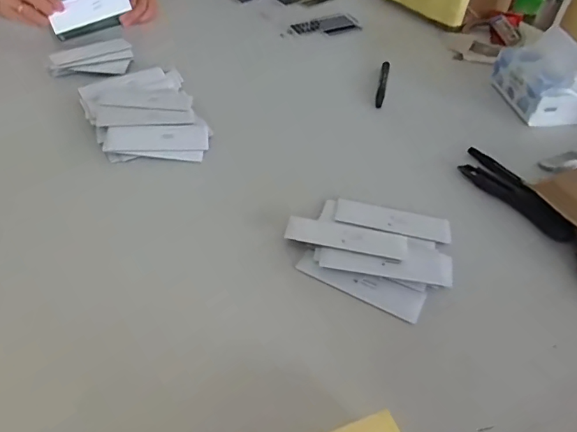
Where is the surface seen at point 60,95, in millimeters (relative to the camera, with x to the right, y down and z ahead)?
(-359, -189, 707)

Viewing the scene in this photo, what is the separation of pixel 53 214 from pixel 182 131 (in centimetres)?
24.8

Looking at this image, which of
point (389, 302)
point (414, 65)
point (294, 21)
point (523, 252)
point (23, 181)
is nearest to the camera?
point (389, 302)

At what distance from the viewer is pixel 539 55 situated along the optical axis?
748 millimetres

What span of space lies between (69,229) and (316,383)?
1.562ft

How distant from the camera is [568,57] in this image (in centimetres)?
69.1

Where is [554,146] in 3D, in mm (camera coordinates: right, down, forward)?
(383, -101, 701)

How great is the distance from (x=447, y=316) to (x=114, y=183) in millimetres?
527

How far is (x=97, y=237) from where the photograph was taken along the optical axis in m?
0.720

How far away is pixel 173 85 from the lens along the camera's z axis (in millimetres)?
726

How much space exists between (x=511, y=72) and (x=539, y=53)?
45 mm

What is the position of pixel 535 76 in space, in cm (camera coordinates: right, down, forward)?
(36.5, -20.8, 71.9)

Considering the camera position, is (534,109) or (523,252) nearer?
(523,252)

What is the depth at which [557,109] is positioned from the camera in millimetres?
722

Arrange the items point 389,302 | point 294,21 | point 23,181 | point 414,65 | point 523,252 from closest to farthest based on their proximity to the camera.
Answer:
point 389,302, point 523,252, point 23,181, point 414,65, point 294,21

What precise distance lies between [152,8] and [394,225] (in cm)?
65.5

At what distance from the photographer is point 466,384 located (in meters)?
0.456

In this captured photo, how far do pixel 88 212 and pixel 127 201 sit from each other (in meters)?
0.061

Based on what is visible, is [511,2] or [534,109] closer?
[534,109]

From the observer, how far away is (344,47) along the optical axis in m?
0.864

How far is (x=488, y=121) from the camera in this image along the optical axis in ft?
2.404

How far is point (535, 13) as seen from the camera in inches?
39.49

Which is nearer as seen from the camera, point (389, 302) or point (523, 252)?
point (389, 302)
